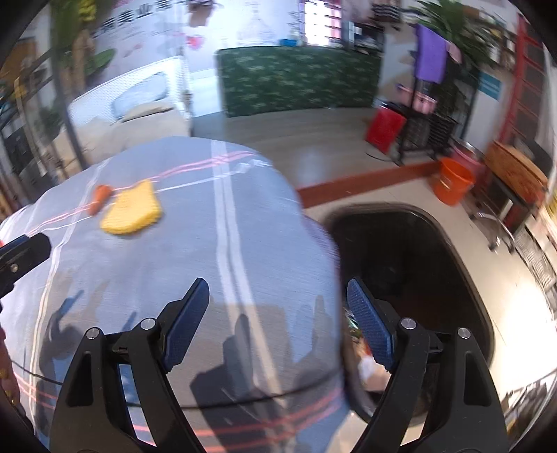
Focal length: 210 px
depth separation pixel (250, 312) to the bin seen at (417, 265): 16.2 cm
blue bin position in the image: no blue bin visible
